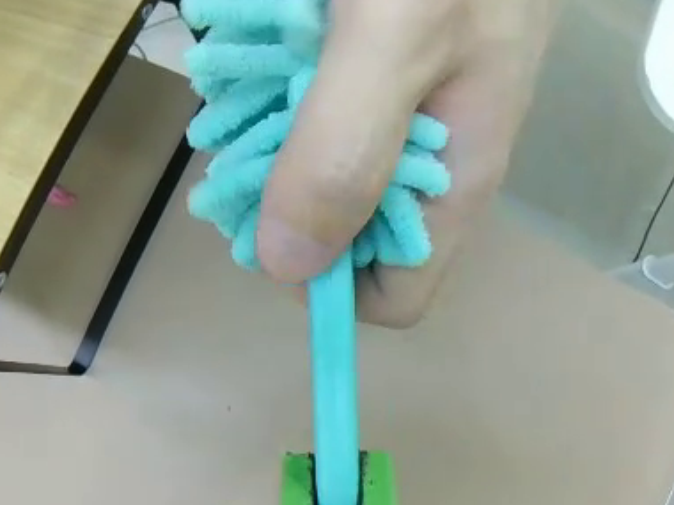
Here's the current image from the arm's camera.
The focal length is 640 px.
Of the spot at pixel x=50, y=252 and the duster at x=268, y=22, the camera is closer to the duster at x=268, y=22.
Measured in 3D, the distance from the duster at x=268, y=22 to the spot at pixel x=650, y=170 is 1492mm.
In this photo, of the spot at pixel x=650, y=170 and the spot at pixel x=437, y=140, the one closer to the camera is the spot at pixel x=437, y=140.
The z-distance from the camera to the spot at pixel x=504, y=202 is 1364mm.
